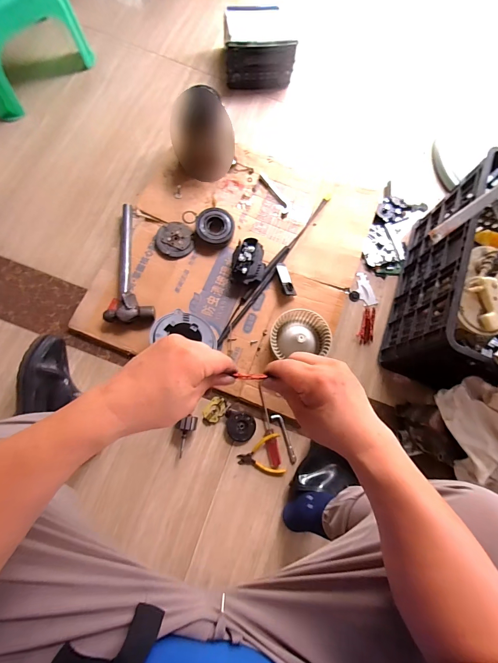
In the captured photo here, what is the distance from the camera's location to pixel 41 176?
0.94m

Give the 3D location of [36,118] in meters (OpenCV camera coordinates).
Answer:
(-0.655, -0.657, 0.992)

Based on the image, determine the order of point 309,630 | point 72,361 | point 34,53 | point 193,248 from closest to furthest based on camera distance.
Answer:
point 309,630 < point 72,361 < point 193,248 < point 34,53

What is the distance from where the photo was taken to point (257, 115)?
1.06m

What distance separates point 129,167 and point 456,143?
1.04 m

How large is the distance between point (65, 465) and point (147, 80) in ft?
4.06

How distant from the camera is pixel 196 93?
0.81 metres

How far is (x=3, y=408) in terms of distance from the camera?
2.497 ft

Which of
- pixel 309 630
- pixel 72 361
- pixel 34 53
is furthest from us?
pixel 34 53

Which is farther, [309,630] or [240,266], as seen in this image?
[240,266]

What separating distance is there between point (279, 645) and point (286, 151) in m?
1.18

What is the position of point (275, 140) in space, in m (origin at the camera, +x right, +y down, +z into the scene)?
(0.088, -0.632, 1.066)

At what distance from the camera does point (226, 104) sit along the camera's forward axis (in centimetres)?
104.3

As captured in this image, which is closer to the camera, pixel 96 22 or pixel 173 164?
pixel 173 164

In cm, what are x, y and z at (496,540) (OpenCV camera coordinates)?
(27.8, 23.5, 36.2)

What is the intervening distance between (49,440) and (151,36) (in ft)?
4.64

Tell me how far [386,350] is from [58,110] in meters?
1.22

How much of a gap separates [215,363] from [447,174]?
1095 mm

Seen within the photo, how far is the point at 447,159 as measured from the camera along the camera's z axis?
1.03 metres

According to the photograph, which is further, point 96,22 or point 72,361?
point 96,22

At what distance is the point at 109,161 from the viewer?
0.96 meters

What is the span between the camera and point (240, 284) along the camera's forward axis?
84.0cm

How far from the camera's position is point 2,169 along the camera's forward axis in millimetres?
944
